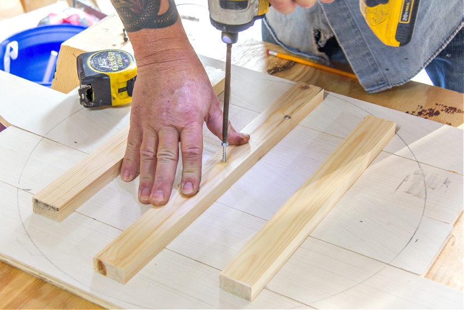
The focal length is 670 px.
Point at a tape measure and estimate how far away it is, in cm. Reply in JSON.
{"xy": [106, 77], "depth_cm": 89.7}
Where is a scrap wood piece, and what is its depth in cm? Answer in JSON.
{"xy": [209, 186], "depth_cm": 77.7}
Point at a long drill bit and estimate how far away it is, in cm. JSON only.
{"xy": [226, 100], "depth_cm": 79.1}
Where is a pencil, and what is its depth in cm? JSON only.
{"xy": [310, 64], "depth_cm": 105.7}
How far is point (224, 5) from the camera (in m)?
0.74
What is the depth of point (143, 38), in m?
0.85
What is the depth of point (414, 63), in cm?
101.3
